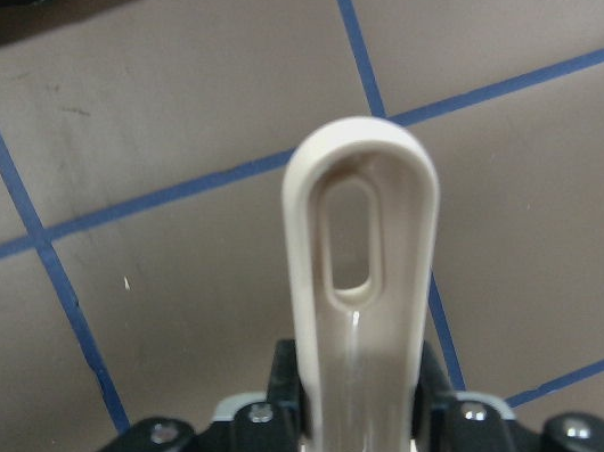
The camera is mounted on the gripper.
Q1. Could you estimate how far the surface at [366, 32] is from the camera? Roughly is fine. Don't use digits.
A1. three hundred sixty-two millimetres

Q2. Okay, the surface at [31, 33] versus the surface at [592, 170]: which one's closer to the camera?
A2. the surface at [31, 33]

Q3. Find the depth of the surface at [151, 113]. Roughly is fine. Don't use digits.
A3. three hundred forty-eight millimetres

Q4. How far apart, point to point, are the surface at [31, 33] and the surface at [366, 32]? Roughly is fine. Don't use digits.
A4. two hundred twelve millimetres

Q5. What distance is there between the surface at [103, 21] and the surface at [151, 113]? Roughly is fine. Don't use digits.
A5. sixty-two millimetres

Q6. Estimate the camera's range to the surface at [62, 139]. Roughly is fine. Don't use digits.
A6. three hundred forty-two millimetres

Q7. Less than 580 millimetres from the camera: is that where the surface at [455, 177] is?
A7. yes

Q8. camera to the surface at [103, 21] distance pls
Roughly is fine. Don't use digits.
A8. three hundred thirty-eight millimetres

